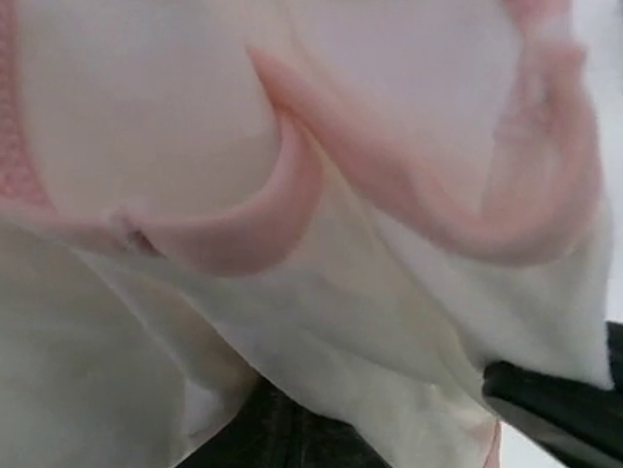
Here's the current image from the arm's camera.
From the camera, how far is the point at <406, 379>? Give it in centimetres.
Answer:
The point at <406, 379> sits about 11.1 centimetres away.
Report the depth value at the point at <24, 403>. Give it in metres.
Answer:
The camera is 0.119 metres from the point at <24, 403>.
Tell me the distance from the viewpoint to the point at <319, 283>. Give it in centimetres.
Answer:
It's 8.8 centimetres away.
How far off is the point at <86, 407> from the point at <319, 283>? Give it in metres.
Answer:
My estimate is 0.064 metres.
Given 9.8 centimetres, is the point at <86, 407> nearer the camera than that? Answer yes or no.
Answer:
No
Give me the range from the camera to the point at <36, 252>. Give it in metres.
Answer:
Depth: 0.108 metres.
